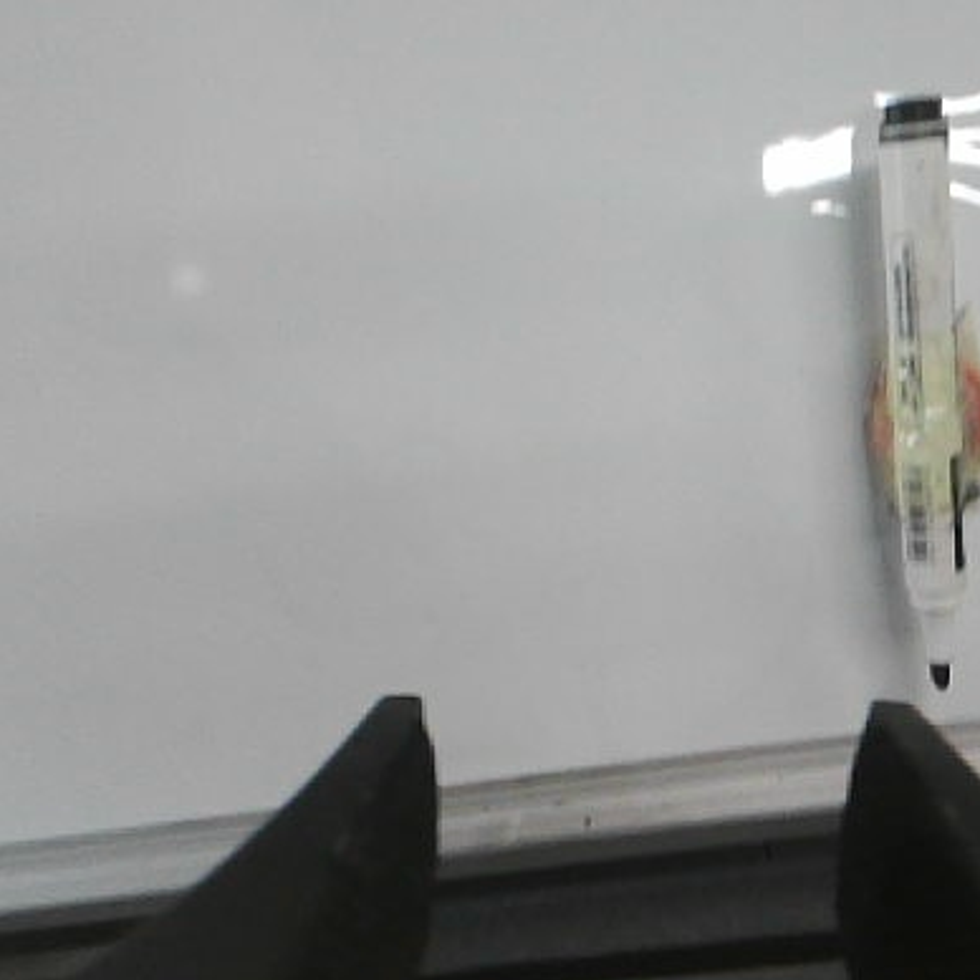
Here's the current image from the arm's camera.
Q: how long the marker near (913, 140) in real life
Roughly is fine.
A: Roughly 140 millimetres
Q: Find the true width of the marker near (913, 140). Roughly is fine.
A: Roughly 16 millimetres
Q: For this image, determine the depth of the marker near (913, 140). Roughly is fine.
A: Roughly 272 millimetres
